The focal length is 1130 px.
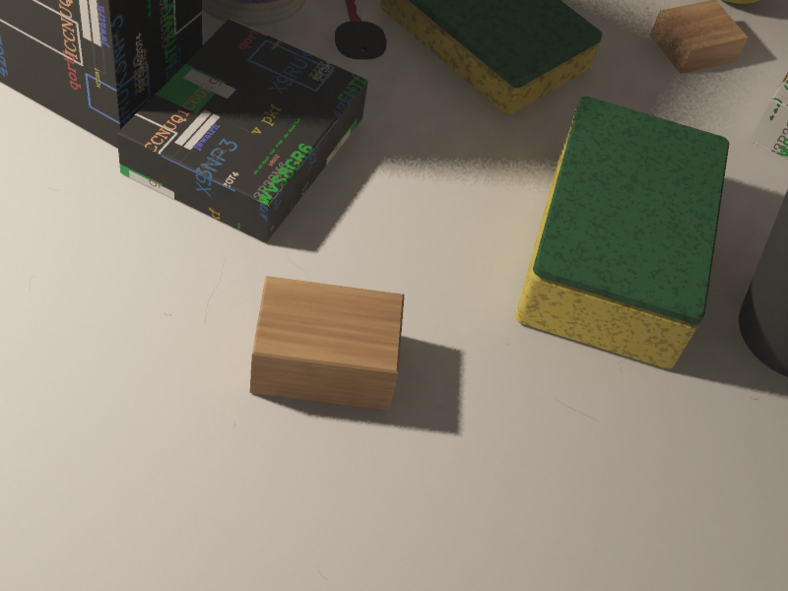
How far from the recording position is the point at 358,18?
0.590 m

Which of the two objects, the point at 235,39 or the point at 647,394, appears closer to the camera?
the point at 647,394

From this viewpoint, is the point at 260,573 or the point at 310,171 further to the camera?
the point at 310,171

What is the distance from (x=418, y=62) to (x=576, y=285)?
180 millimetres

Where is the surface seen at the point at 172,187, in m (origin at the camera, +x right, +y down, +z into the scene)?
(-0.098, -0.048, 0.497)

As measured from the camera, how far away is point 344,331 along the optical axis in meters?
0.438

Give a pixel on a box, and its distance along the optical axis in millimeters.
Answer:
(242,128), 499 millimeters

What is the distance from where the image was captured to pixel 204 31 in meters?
0.572

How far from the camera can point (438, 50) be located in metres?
0.578

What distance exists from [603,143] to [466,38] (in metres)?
0.099

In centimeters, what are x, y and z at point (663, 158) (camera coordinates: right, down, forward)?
(12.0, -6.1, 50.3)

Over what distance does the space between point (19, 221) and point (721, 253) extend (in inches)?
12.54

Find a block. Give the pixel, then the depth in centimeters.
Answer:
[698,35], 59.5 centimeters

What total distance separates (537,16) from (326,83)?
0.125m

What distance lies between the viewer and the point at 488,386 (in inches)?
18.37

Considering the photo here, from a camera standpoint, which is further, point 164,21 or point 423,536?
point 164,21

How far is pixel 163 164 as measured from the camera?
48.8 centimetres

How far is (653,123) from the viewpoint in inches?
20.29

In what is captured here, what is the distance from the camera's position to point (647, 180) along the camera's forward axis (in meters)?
0.493
